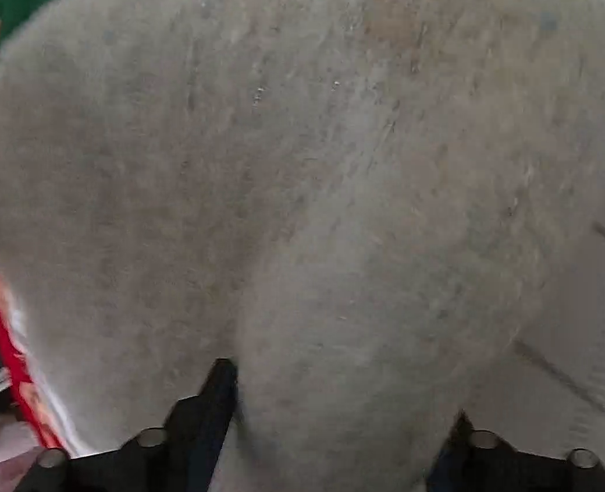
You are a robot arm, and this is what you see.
viewer distance to pixel (393, 11):
71 mm
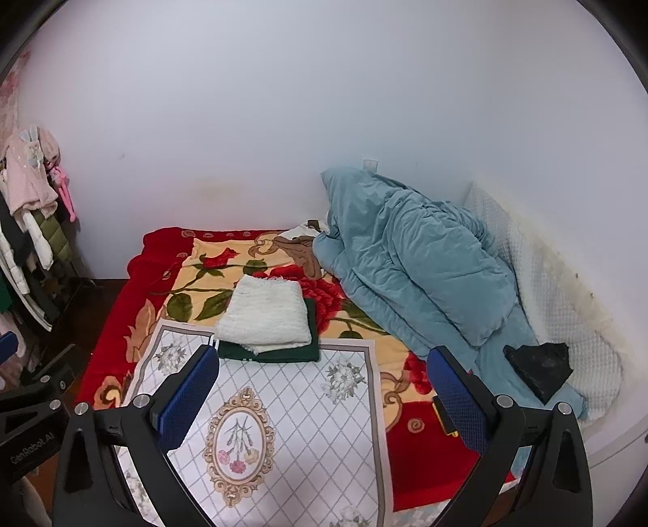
viewer distance to pixel (137, 251):
1360 mm
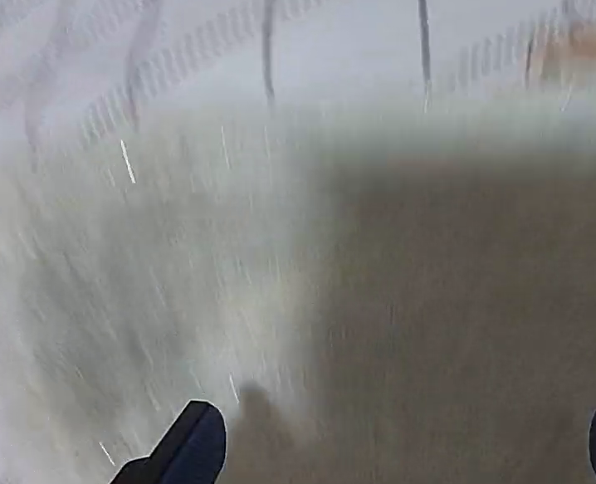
viewer distance to pixel (531, 345):
131 mm
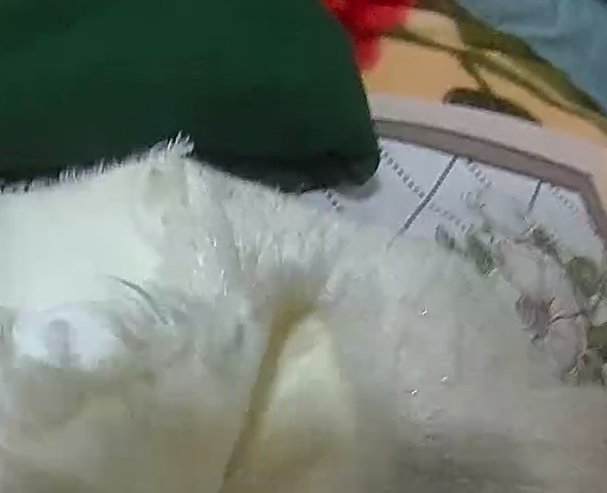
viewer distance to pixel (315, 86):
290 mm
